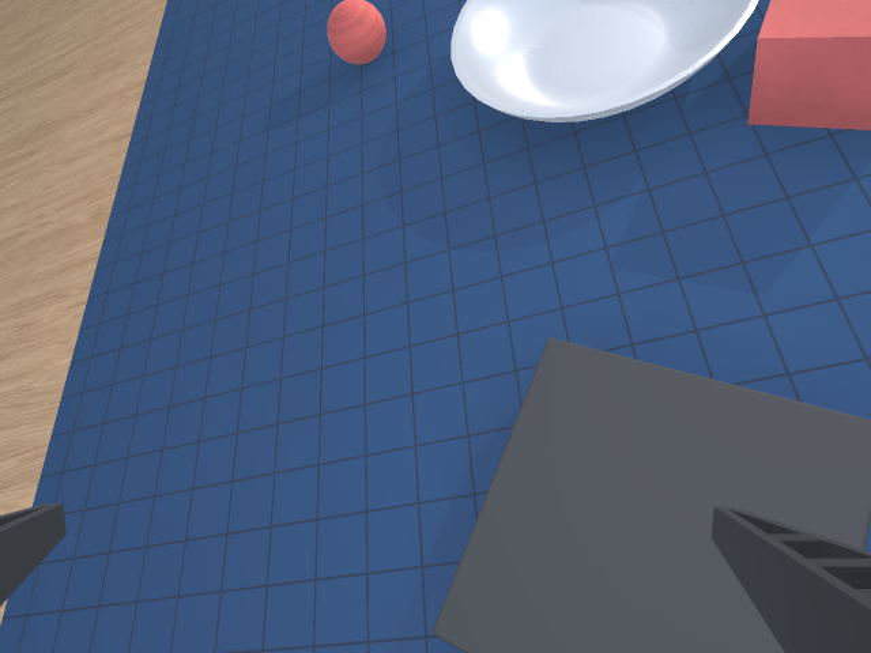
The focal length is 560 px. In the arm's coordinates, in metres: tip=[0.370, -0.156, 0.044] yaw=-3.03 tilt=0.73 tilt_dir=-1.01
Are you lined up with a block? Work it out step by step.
Block: pixel (814, 65)
Spot straight below the gripper: (539, 568)
Error right in the image ≈ 0.126 m
Error up in the image ≈ 0.183 m
Image right, in the arm's axes = (cos(yaw), sin(yaw)) = (cos(-3.03), sin(-3.03)) = (-0.994, -0.111)
Image up, in the arm's axes = (-sin(yaw), cos(yaw)) = (0.111, -0.994)
Move = error right * image right + error up * image up = 0.126 * (-0.994, -0.111) + 0.183 * (0.111, -0.994) = (-0.105, -0.196) m
Goal = tip + move = (0.370, -0.156) + (-0.105, -0.196) = (0.265, -0.352) m
Length of the move = sqrt((-0.105)^2 + (-0.196)^2) = 0.222 m
Lined up (within 0.02 m)? 0.222 >= 0.02, so no
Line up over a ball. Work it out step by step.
Ball: pixel (355, 31)
Spot straight below the gripper: (539, 568)
Error right in the image ≈ -0.097 m
Error up in the image ≈ 0.324 m
Image right, in the arm's axes = (cos(yaw), sin(yaw)) = (cos(-3.03), sin(-3.03)) = (-0.994, -0.111)
Image up, in the arm's axes = (-sin(yaw), cos(yaw)) = (0.111, -0.994)
Move = error right * image right + error up * image up = -0.097 * (-0.994, -0.111) + 0.324 * (0.111, -0.994) = (0.132, -0.311) m
Goal = tip + move = (0.370, -0.156) + (0.132, -0.311) = (0.502, -0.467) m
Length of the move = sqrt(0.132^2 + (-0.311)^2) = 0.338 m
Lined up already (within 0.02 m)? 0.338 >= 0.02, so no
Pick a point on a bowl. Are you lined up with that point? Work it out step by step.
Bowl: pixel (587, 52)
Spot straight below the gripper: (539, 568)
Error right in the image ≈ 0.041 m
Error up in the image ≈ 0.269 m
Image right, in the arm's axes = (cos(yaw), sin(yaw)) = (cos(-3.03), sin(-3.03)) = (-0.994, -0.111)
Image up, in the arm's axes = (-sin(yaw), cos(yaw)) = (0.111, -0.994)
Move = error right * image right + error up * image up = 0.041 * (-0.994, -0.111) + 0.269 * (0.111, -0.994) = (-0.011, -0.272) m
Goal = tip + move = (0.370, -0.156) + (-0.011, -0.272) = (0.359, -0.428) m
Length of the move = sqrt((-0.011)^2 + (-0.272)^2) = 0.272 m
Lined up (within 0.02 m)? 0.272 >= 0.02, so no
